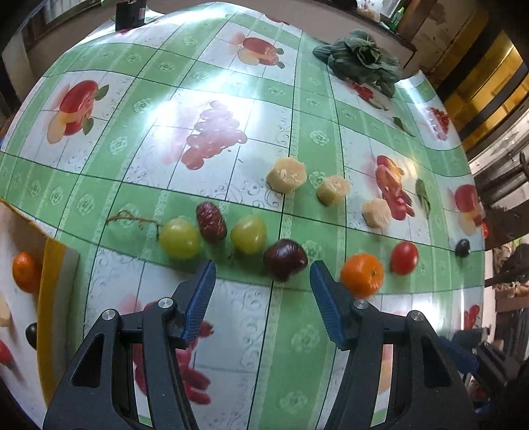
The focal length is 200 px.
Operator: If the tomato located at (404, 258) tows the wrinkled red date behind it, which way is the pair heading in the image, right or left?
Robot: right
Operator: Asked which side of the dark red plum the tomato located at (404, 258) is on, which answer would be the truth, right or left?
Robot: right
